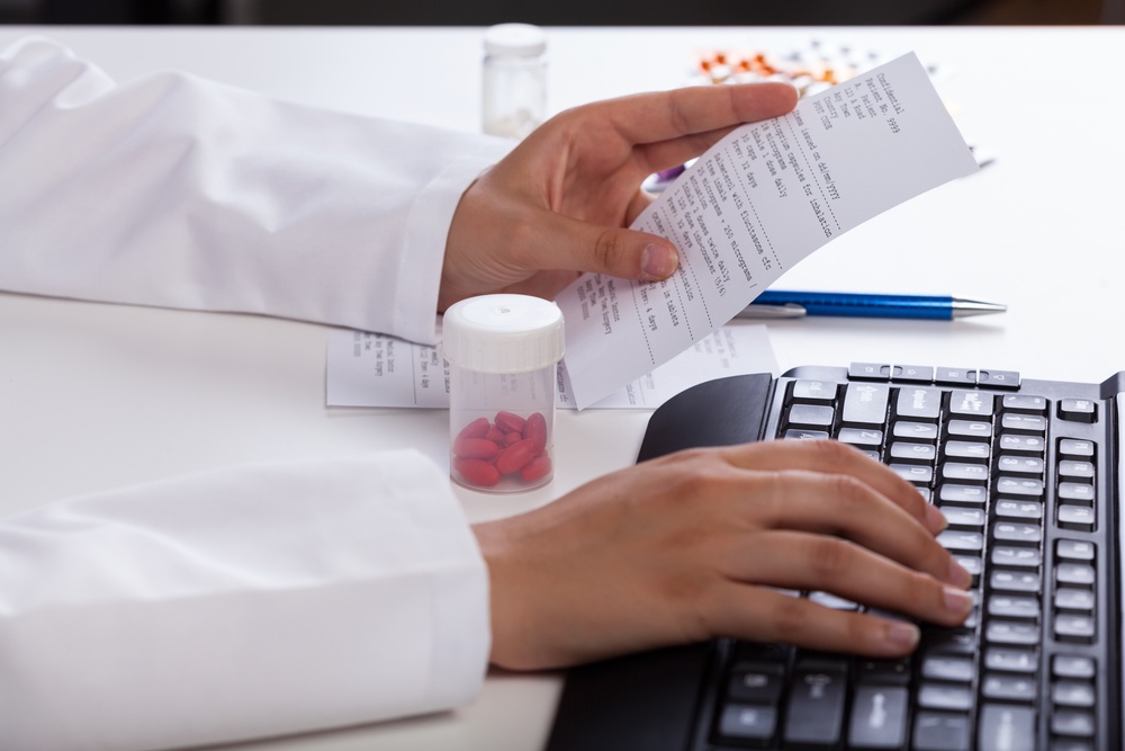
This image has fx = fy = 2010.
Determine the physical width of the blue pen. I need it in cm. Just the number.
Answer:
1.1
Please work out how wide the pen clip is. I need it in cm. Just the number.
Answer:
0.6
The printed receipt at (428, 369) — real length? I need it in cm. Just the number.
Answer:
19.7
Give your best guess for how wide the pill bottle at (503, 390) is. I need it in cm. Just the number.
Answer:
4.2
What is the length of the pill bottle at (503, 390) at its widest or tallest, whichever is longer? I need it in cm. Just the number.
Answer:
7.9
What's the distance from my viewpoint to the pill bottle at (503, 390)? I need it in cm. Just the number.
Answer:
81.5
